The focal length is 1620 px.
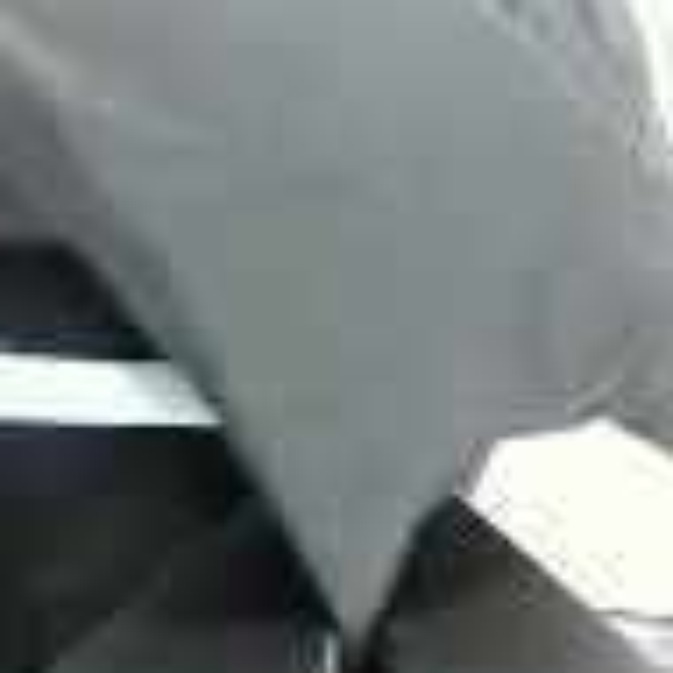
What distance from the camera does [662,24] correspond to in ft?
1.40

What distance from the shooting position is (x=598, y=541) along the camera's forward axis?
47.5 centimetres

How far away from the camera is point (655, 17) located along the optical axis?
0.43 metres

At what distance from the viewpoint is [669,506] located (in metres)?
0.47

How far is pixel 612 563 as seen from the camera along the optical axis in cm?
47.7
